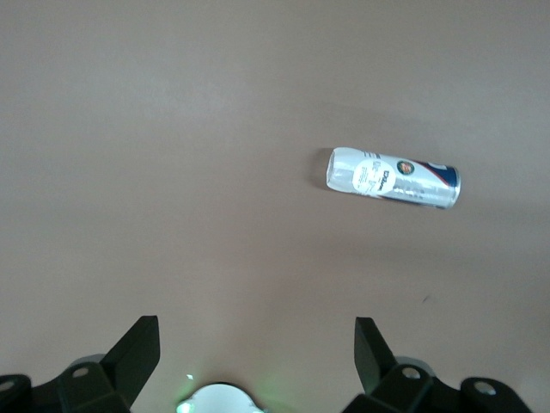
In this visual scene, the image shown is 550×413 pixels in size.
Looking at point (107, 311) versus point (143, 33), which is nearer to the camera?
point (143, 33)

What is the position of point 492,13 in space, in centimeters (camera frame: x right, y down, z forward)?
(36.0, -32.9, 55.3)

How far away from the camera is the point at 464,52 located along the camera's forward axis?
0.57 meters

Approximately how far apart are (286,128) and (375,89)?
0.554 feet

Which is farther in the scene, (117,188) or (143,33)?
(117,188)

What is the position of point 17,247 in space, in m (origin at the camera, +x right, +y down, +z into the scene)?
(-0.521, 0.074, 0.661)

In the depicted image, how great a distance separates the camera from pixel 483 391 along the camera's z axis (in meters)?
0.09

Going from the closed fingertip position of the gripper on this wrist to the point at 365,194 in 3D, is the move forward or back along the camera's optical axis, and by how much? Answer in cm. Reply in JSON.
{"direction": "forward", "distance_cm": 40.0}

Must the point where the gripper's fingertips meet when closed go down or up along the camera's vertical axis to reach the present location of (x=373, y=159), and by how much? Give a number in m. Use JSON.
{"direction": "up", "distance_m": 0.144}

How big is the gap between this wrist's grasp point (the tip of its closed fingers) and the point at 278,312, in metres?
0.54

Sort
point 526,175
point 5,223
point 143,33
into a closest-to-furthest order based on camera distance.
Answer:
point 143,33 → point 526,175 → point 5,223

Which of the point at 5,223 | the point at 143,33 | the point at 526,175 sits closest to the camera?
the point at 143,33

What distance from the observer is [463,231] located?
0.63 meters

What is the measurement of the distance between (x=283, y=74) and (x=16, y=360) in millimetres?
814

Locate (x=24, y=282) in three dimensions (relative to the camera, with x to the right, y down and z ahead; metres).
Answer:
(-0.520, 0.149, 0.677)

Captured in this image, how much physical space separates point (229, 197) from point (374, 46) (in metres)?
0.37

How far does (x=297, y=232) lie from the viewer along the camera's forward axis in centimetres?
64.2

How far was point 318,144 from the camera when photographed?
1.985 ft

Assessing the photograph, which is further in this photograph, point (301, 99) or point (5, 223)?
point (5, 223)

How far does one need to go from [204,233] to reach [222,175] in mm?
118

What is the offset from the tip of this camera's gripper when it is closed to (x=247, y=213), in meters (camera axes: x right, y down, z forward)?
(-0.048, -0.055, 0.472)

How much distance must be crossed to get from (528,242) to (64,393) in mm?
767

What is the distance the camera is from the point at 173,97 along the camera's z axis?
593 millimetres

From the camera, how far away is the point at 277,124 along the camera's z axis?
59.9 cm

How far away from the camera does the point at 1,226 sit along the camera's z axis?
652 millimetres

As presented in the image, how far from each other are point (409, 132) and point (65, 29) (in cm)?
63.0

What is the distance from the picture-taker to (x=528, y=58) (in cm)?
56.6
